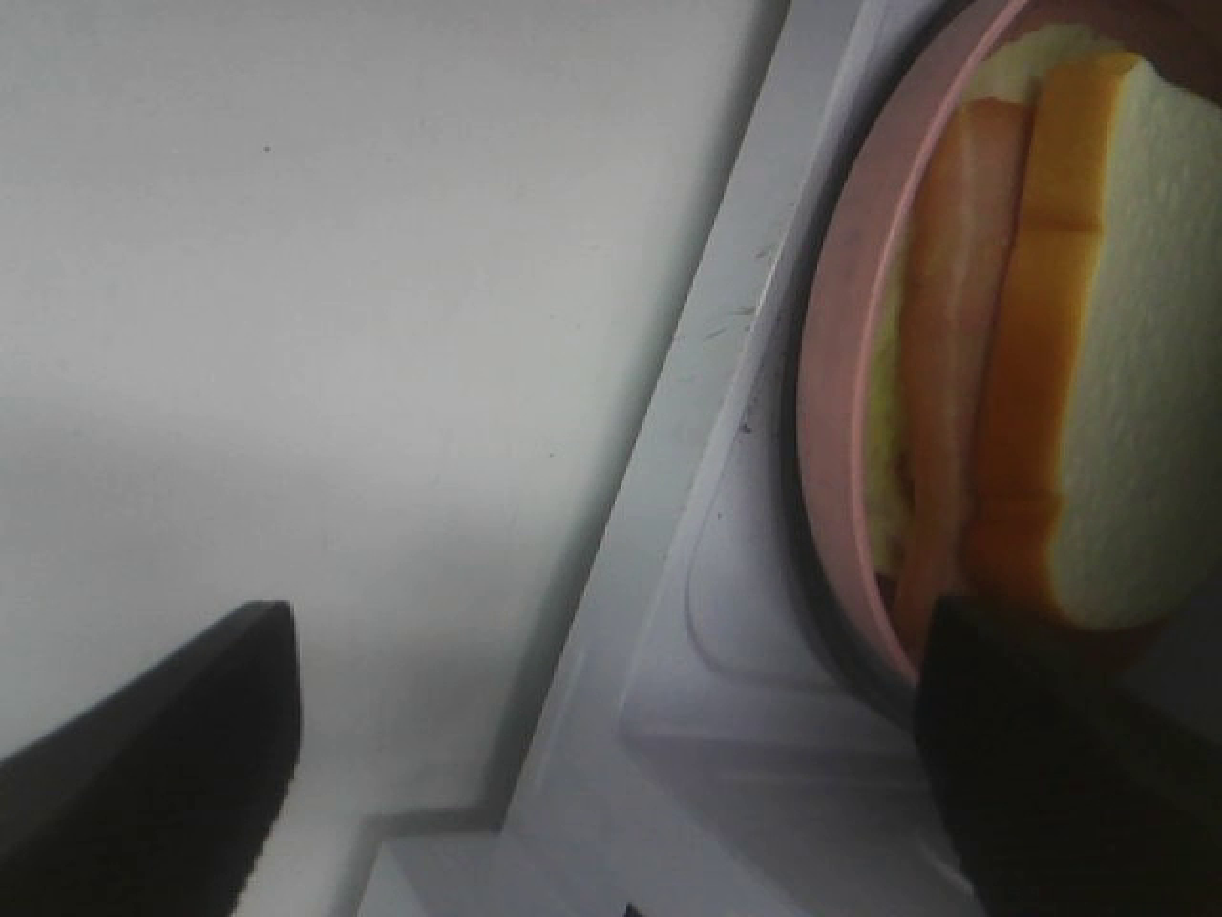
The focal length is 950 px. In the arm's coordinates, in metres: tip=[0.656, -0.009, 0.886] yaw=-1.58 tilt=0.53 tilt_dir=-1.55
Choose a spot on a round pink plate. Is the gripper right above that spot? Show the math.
Round pink plate: pixel (1173, 33)
Where the gripper would land: (308, 380)
Offset right in the picture ≈ 0.246 m
Offset up in the picture ≈ 0.083 m
Picture right, in the arm's axes = (cos(yaw), sin(yaw)) = (cos(-1.58), sin(-1.58)) = (-0.009, -1.000)
Picture up, in the arm's axes = (-sin(yaw), cos(yaw)) = (1.000, -0.009)
Move = offset right × picture right + offset up × picture up = 0.246 × (-0.009, -1.000) + 0.083 × (1.000, -0.009) = (0.081, -0.247) m
Goal = tip + move = (0.656, -0.009) + (0.081, -0.247) = (0.737, -0.256) m
Distance to move = √(0.081² + (-0.247)²) = 0.260 m
Lined up (within 0.02 m)? 0.260 ≥ 0.02, so no
